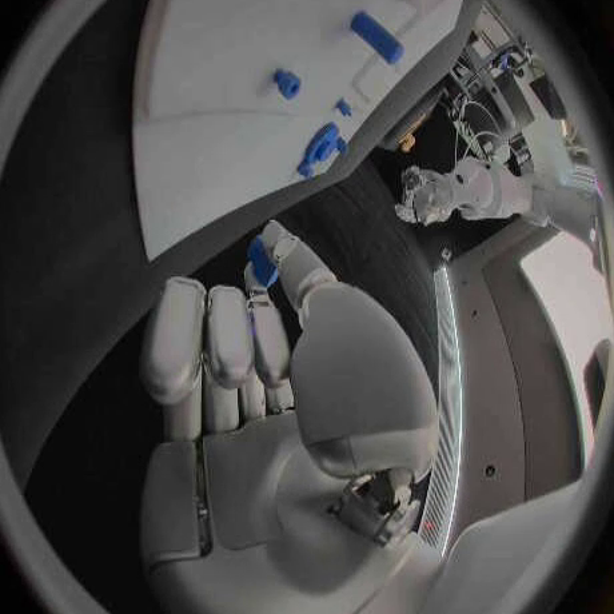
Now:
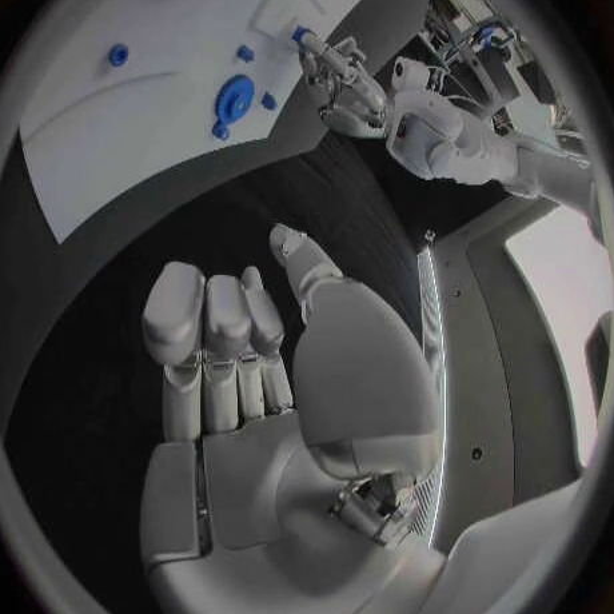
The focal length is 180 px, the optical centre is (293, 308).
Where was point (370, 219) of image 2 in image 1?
[391, 239]
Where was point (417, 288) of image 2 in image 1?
[434, 307]
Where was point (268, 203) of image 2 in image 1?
[302, 223]
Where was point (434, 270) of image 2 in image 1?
[450, 287]
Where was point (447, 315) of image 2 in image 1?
[464, 332]
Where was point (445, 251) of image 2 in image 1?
[461, 270]
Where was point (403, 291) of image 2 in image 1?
[421, 307]
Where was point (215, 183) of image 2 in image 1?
[280, 210]
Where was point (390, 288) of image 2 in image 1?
[410, 307]
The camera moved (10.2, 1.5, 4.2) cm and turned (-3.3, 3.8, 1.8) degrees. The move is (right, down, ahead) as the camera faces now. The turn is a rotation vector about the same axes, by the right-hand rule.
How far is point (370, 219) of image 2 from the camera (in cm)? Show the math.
Match in image 1: (391, 239)
Lens distortion: too large to triangulate
Depth by eye: about 155.6 cm
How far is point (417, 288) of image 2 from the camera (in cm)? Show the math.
Match in image 1: (434, 307)
Lens distortion: too large to triangulate
Depth by eye: about 182.2 cm
